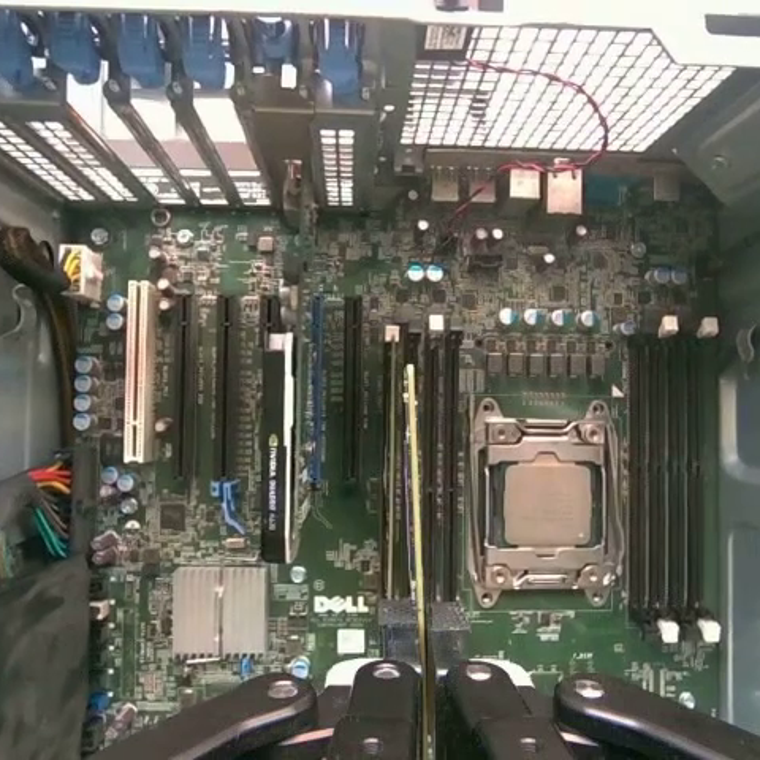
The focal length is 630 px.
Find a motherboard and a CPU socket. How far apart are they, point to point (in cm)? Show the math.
Motherboard: at (250, 344), depth ≈ 30.9 cm
CPU socket: at (543, 497), depth ≈ 30.6 cm
Gap across the image ≈ 16.2 cm
Depth gap = 30.9 − 30.6 = 0.3 cm
Distance = √(gap across the image² + depth gap²) = √(16.2² + 0.3²) = 16.2 cm
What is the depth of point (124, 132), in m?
0.225
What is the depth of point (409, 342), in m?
0.305
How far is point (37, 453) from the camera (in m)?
0.281
